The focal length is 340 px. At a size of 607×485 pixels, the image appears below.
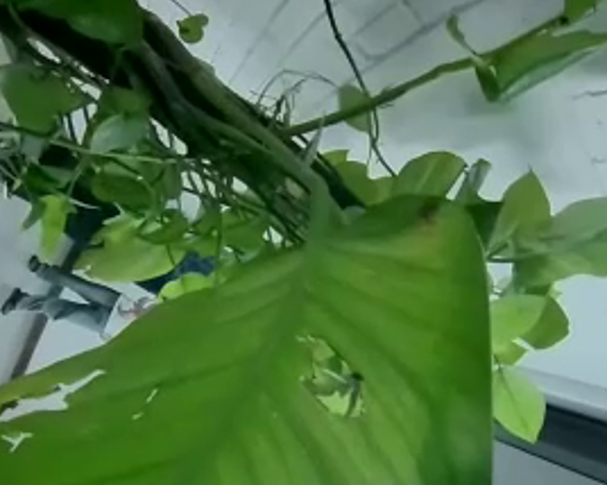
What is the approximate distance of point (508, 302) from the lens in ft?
1.422

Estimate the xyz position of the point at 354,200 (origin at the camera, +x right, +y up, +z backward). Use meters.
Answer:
(0.075, 0.063, -0.517)

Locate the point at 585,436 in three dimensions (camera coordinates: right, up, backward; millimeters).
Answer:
(1902, -1150, -1617)

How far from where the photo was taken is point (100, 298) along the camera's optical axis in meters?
3.051

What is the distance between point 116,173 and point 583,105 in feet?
2.249

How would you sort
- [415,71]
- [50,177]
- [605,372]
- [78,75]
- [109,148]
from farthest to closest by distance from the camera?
[605,372] > [415,71] > [50,177] > [78,75] > [109,148]

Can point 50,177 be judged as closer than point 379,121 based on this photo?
Yes

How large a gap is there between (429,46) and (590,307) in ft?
2.940

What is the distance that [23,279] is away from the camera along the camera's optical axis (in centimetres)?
293.3

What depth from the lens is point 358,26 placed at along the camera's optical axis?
611 mm

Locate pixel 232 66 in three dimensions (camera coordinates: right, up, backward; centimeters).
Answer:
(-17.6, 45.1, -86.3)

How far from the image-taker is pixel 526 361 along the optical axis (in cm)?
153.8

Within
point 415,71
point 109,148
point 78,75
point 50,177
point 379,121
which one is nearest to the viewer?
point 109,148

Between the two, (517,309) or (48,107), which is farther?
(517,309)

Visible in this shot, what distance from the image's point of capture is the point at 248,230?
17.70 inches

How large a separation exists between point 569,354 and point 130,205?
5.401 feet

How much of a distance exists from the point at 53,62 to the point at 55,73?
13 millimetres

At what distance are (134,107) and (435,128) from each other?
0.589m

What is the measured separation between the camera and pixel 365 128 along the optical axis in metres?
0.708

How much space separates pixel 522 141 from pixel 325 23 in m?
0.431

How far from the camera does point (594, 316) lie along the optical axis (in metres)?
0.889

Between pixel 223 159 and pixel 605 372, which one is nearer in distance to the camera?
pixel 223 159

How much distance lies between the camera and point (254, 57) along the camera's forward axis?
2.641ft
